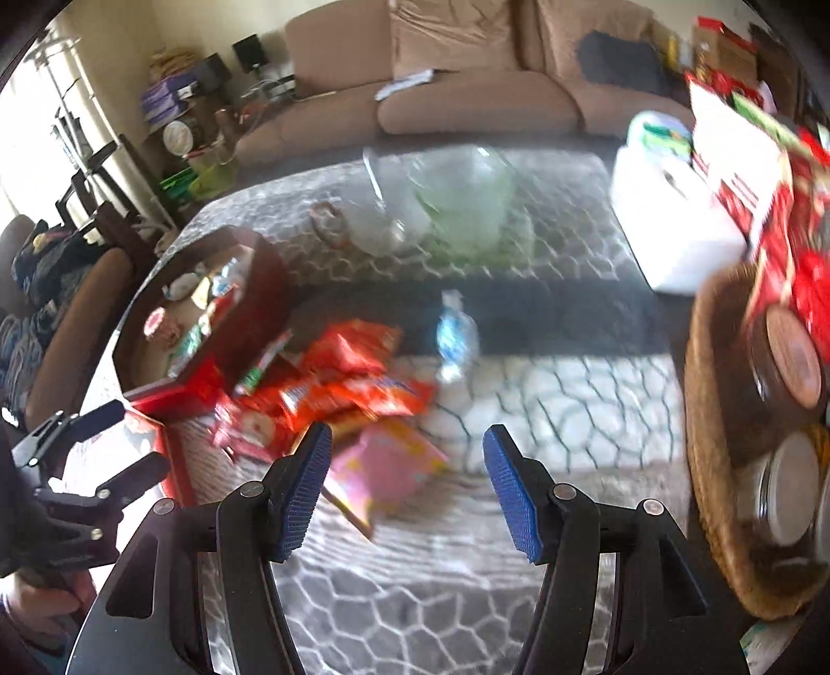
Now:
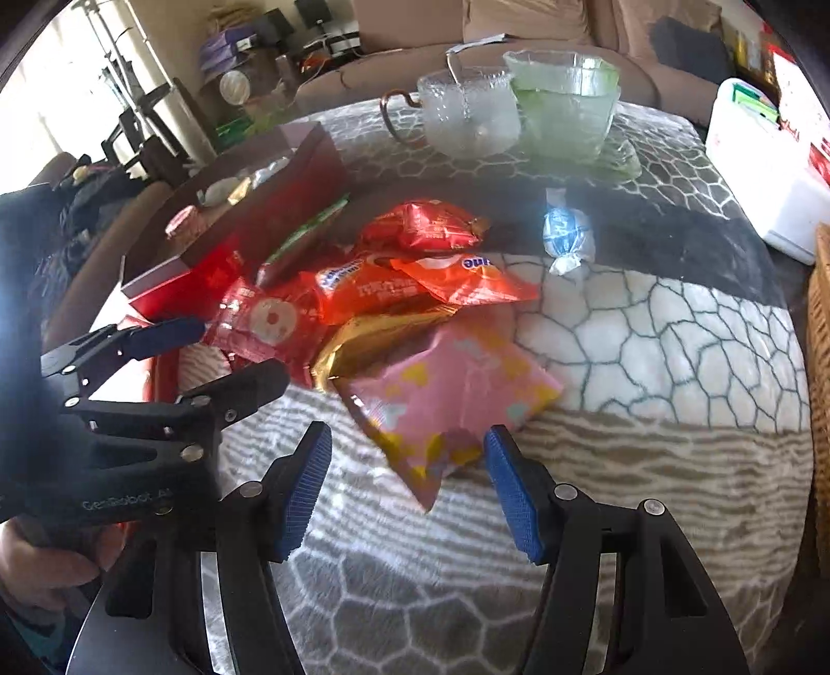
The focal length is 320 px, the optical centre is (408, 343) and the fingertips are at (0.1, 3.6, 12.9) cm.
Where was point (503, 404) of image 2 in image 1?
[410, 474]
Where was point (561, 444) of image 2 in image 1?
[451, 494]
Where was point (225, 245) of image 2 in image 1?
[207, 364]
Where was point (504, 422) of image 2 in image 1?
[411, 485]
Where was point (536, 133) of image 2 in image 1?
[441, 230]
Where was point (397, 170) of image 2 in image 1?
[330, 271]
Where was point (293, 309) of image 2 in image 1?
[270, 420]
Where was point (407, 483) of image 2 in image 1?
[357, 527]
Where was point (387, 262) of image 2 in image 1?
[327, 384]
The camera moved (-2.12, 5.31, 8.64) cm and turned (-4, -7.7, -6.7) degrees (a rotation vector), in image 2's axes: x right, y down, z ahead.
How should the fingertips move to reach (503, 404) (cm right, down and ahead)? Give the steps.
Match in image 1: (410, 474)
Lens distortion: too large to triangulate
Depth by eye ≈ 13.2 cm
Right of the camera ≈ 4.1 cm
Down from the camera ≈ 2.6 cm
From the fingertips = (right, down, depth) - fingertips = (4.1, 2.6, 13.2) - (0.1, 3.6, 12.9) = (4.0, -1.0, 0.3) cm
Between the fingers? maybe
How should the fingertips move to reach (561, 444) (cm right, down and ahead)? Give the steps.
Match in image 1: (451, 494)
Lens distortion: too large to triangulate
Depth by eye ≈ 12.7 cm
Right of the camera ≈ 6.9 cm
Down from the camera ≈ 4.5 cm
From the fingertips = (right, down, depth) - fingertips = (6.9, 4.5, 12.7) - (0.1, 3.6, 12.9) = (6.8, 0.9, -0.2) cm
Between the fingers? no
